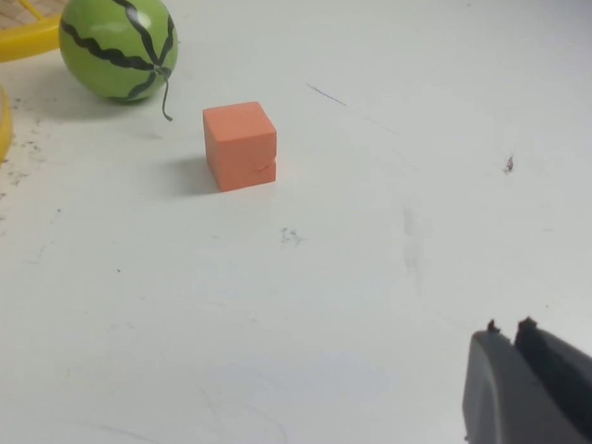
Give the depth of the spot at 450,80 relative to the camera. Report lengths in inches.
17.6 inches
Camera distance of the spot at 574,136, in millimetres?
391 millimetres
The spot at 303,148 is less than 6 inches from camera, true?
no
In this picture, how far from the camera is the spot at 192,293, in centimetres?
27.6 centimetres
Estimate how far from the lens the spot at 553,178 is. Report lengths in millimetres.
355 millimetres
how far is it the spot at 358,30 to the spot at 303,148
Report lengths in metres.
0.188 metres
